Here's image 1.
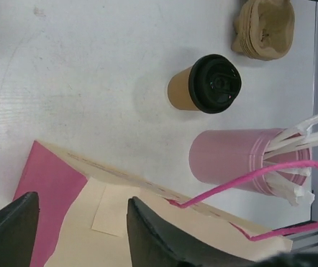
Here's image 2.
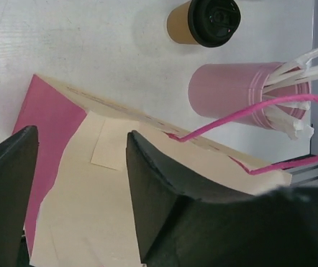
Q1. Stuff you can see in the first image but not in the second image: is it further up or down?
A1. up

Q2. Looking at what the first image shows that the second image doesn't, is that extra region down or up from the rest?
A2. up

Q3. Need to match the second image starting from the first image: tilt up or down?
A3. down

